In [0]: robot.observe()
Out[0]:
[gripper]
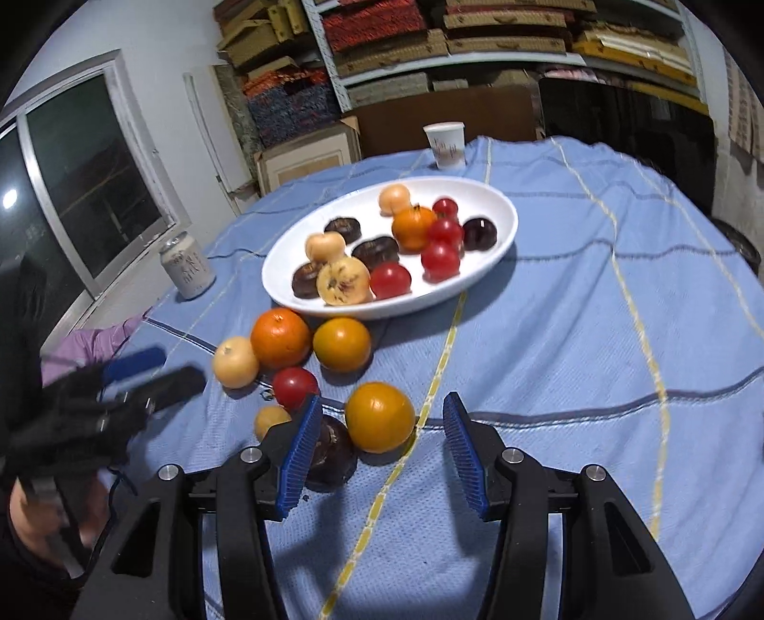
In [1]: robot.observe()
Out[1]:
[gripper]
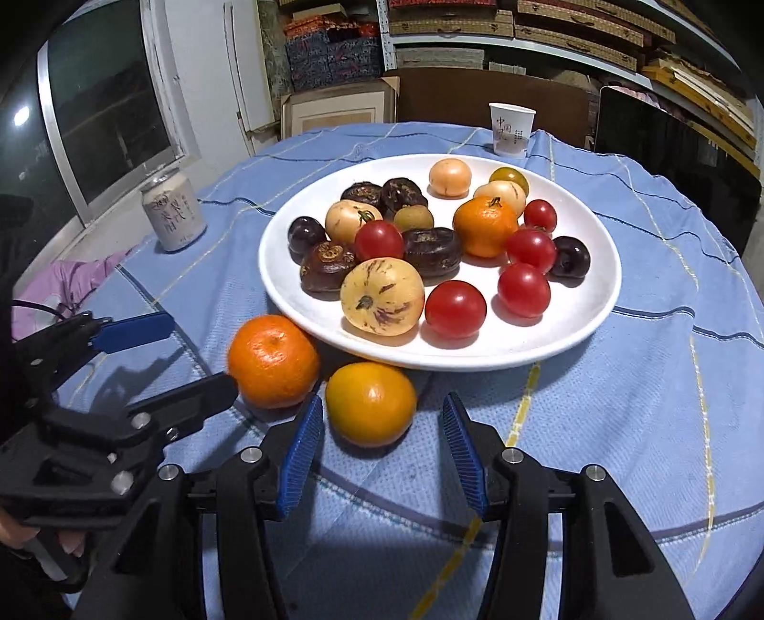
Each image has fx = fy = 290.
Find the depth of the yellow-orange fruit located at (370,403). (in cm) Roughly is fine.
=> Around 11 centimetres
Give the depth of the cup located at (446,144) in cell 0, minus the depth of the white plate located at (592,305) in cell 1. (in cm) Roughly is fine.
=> 30 centimetres
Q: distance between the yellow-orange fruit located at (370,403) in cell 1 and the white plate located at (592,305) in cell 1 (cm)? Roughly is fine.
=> Around 13 centimetres
